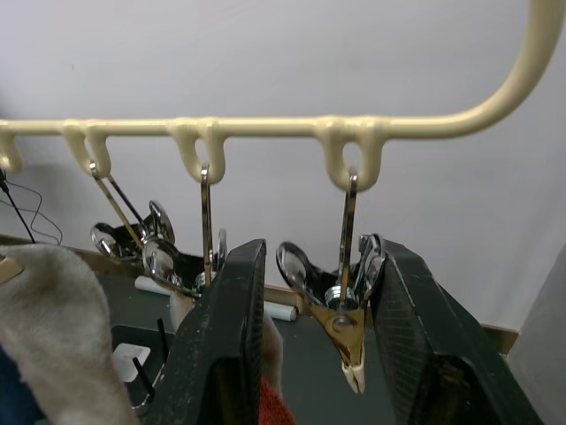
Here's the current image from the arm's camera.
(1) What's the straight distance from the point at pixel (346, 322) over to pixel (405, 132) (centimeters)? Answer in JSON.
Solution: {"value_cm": 5.5}
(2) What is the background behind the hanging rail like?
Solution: A plain, pale wall
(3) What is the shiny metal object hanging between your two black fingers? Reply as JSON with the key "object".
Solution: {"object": "metal clip"}
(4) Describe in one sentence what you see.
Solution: Your black gripper fingers are on either side of a metal clip hanging from a cream plastic rail, with other clips and some fabric to the left and a pale wall behind.
